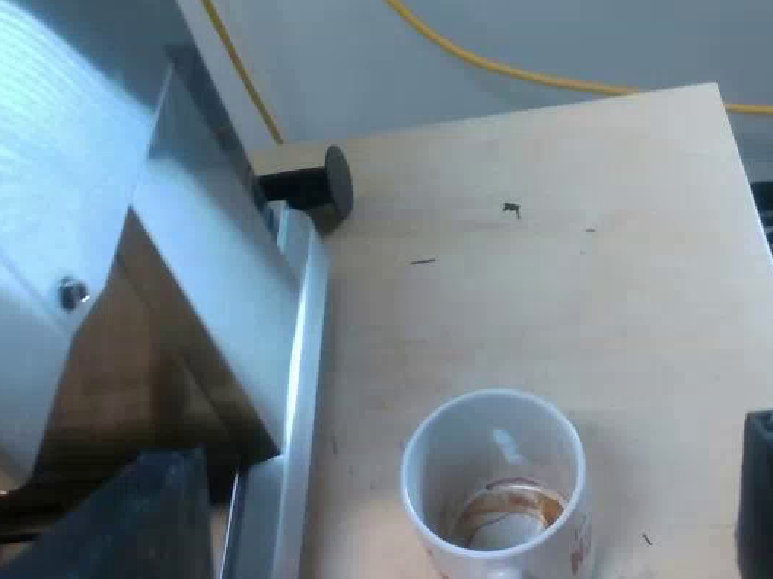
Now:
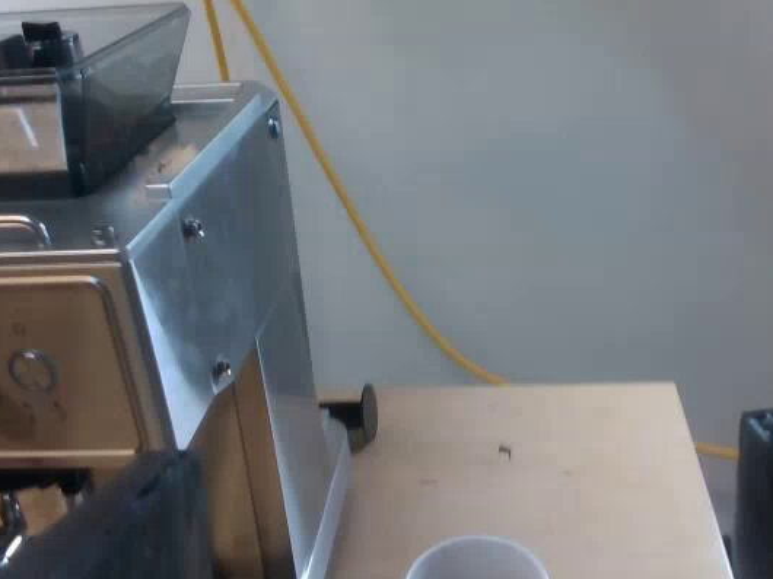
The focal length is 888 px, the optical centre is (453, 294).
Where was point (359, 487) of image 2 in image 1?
[342, 279]
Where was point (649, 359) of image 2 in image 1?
[673, 12]
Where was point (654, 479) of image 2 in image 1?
[697, 225]
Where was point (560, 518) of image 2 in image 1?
[586, 294]
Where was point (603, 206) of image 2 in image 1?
out of view
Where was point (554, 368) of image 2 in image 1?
[560, 38]
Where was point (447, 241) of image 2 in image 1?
out of view
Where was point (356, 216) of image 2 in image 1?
out of view
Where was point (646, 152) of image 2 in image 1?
out of view
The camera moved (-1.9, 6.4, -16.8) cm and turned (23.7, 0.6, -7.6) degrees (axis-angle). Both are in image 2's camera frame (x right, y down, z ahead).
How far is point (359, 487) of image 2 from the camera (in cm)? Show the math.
Same point in image 1: (342, 279)
Lens distortion: small
Without the rotation = (342, 279) rotated by (-23.7, -0.6, 7.6) degrees = (300, 648)
Parallax in y = 648 - 487 = 161 px
Pixels from centre = 648 - 294 = 354 px
Depth = (focal length * move down - pixels from centre * move ahead) / parallax = (888 * 6.4 - 354 * (-16.8)) / 161 = (5683.2 - (-5947.2)) / 161 = 11630.4 / 161 = 72.2 cm
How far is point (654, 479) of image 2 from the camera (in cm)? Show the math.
Same point in image 1: (697, 225)
Lens distortion: small
Without the rotation = (697, 225) rotated by (-23.7, -0.6, 7.6) degrees = (684, 638)
Parallax in y = 638 - 479 = 159 px
Pixels from centre = 638 - 294 = 344 px
Depth = (focal length * move down - pixels from centre * move ahead) / parallax = (888 * 6.4 - 344 * (-16.8)) / 159 = (5683.2 - (-5779.2)) / 159 = 11462.4 / 159 = 72.1 cm
